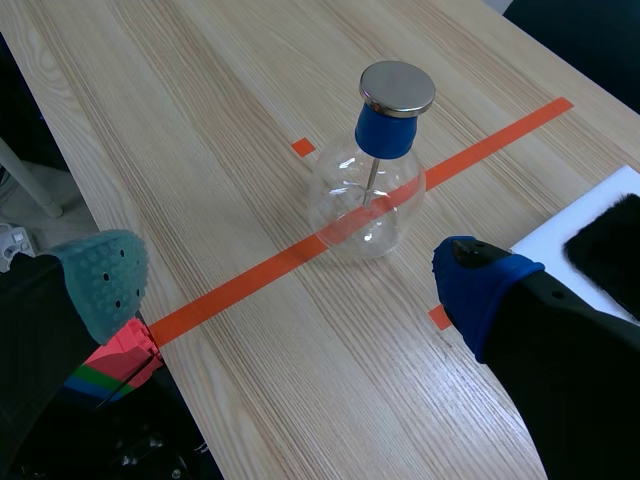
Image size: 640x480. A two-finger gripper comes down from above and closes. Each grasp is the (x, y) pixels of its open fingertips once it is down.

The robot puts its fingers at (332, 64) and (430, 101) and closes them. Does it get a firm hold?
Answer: No

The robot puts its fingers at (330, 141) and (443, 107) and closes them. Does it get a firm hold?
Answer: Yes

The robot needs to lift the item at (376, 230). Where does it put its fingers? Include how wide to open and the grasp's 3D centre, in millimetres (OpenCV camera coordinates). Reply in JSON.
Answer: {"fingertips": [[330, 108], [437, 150]], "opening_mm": 76, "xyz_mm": [37, -71, 257]}

